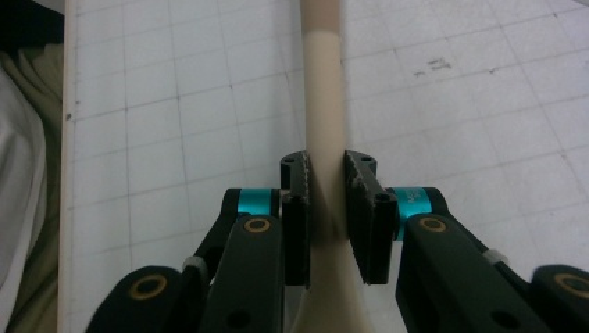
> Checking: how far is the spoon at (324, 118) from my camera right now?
~9.7 cm
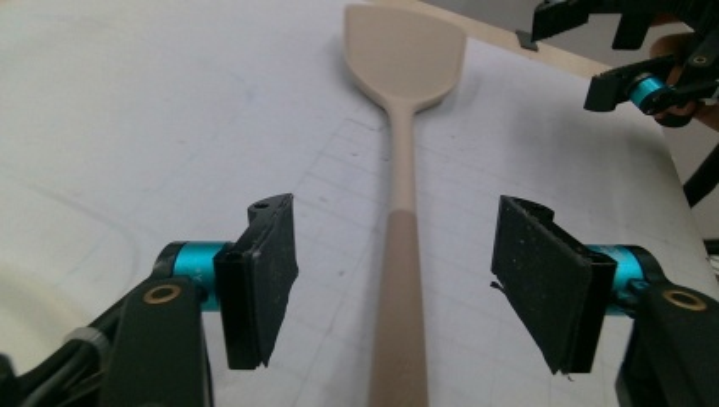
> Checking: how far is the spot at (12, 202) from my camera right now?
~16.5 cm
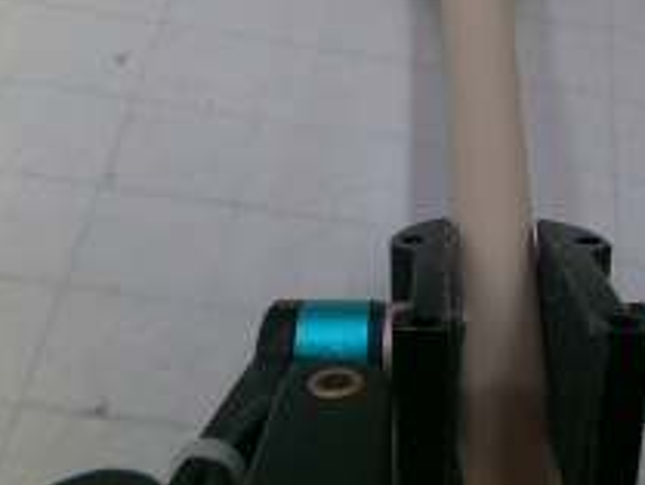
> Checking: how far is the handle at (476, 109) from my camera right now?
~10.1 cm
